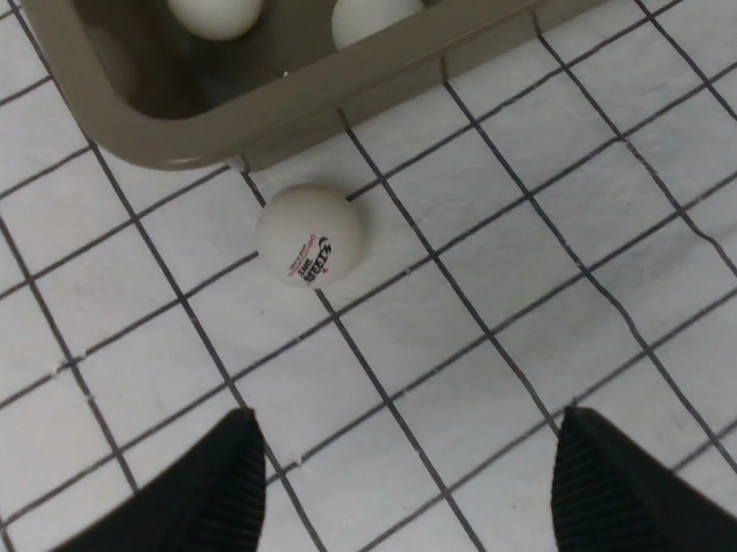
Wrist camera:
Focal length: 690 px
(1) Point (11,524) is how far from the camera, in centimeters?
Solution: It's 25.7 centimeters away.
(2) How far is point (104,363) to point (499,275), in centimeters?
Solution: 15.9 centimeters or so.
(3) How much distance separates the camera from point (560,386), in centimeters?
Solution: The depth is 26.5 centimeters.
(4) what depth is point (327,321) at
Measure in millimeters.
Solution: That's 276 millimeters.
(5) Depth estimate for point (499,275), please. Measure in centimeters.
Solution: It's about 27.9 centimeters away.
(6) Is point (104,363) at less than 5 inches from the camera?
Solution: no
